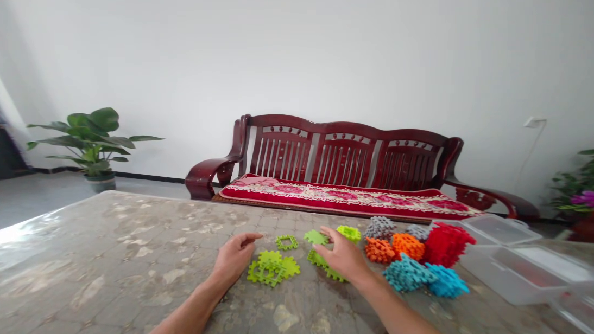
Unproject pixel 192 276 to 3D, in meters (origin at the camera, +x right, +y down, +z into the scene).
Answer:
(-0.208, 0.287, 0.321)

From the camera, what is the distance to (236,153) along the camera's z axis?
1309 millimetres

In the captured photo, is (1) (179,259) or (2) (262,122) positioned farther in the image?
(2) (262,122)

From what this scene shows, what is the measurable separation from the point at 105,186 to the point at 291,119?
1773 millimetres

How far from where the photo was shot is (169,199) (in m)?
0.613

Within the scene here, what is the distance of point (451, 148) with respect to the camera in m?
1.323

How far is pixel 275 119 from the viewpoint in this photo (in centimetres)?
129.7

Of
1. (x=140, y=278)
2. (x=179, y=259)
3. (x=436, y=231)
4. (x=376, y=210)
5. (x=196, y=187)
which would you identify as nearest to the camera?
(x=140, y=278)

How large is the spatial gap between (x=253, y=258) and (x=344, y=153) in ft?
3.894

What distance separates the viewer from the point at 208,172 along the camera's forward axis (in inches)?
34.11

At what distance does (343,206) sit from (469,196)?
96.3 centimetres

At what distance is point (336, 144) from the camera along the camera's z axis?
1.379 metres

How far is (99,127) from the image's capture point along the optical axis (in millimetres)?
1299

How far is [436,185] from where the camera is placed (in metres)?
1.384

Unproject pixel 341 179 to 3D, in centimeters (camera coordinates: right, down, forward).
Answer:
(36.6, 14.2, 139.9)

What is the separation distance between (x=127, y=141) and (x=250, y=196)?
109.4 cm

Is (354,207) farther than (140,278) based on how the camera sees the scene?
Yes

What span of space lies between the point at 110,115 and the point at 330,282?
6.077 feet

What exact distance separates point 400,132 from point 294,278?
1.468m

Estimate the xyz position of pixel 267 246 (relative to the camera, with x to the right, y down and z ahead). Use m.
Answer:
(-0.076, 0.269, 0.419)

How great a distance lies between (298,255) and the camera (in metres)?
0.399

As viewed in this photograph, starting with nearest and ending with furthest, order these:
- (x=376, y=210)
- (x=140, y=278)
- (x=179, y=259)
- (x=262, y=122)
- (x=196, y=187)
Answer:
(x=140, y=278) < (x=179, y=259) < (x=196, y=187) < (x=376, y=210) < (x=262, y=122)

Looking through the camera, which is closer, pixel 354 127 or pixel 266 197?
pixel 266 197
